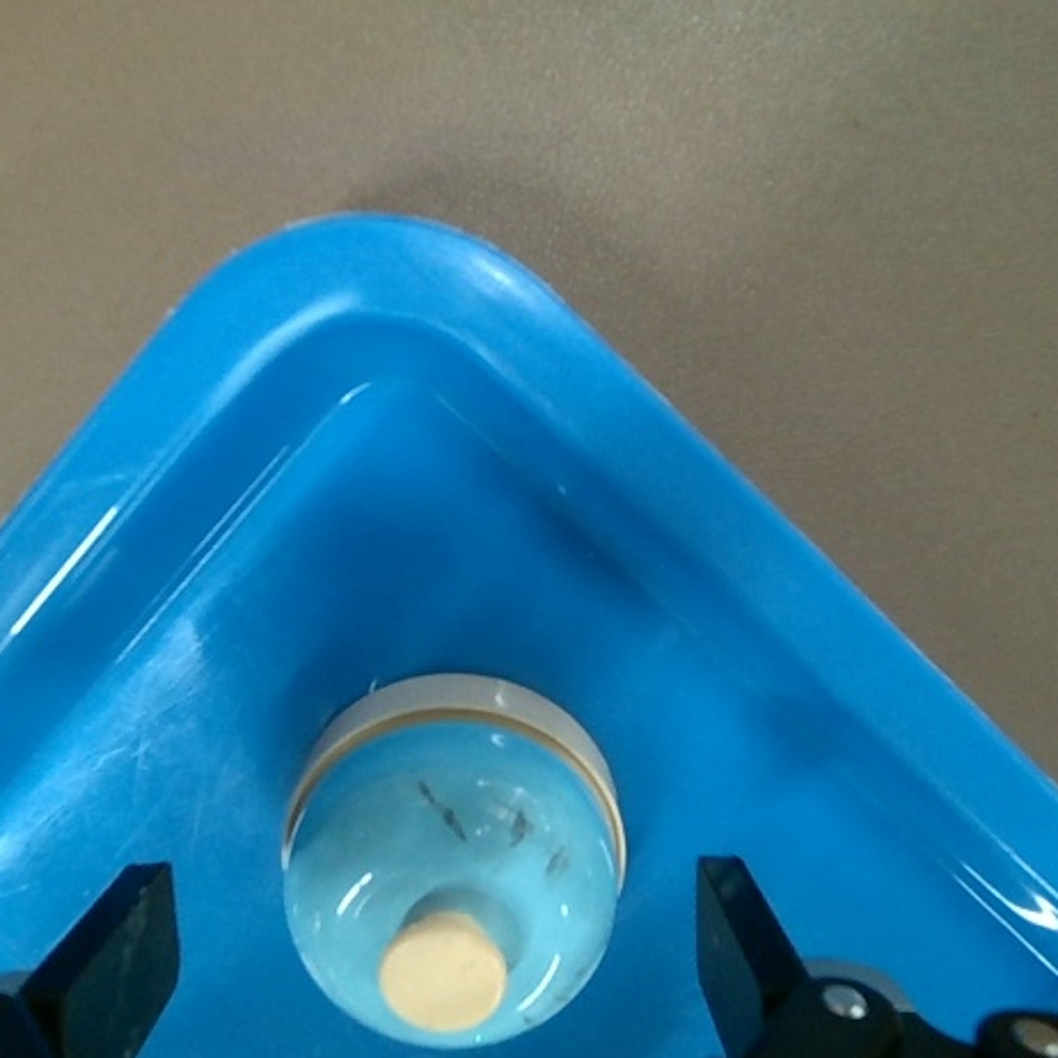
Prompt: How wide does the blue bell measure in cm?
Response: 5.9

